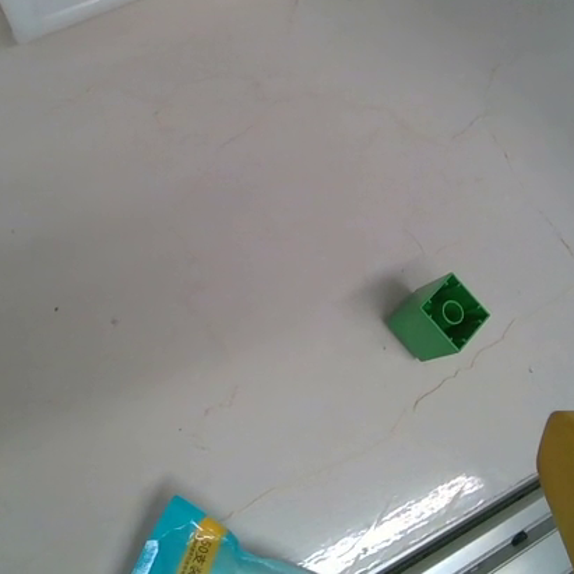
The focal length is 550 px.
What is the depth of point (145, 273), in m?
0.30
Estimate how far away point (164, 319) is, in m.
0.29
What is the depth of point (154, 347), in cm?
28.6
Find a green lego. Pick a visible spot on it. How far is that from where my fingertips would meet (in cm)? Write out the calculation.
Where the fingertips would meet: at (264, 442), depth ≈ 9.4 cm
Green lego: at (439, 316), depth ≈ 29.1 cm
Forward = object depth − fingertip depth = 29.1 − 9.4 = 19.7 cm
Right of the fingertips ≈ 9.6 cm
Down from the fingertips ≈ 0.7 cm
Total distance = √(forward² + right² + down²) = √(19.7² + 9.6² + 0.7²) = 21.9 cm
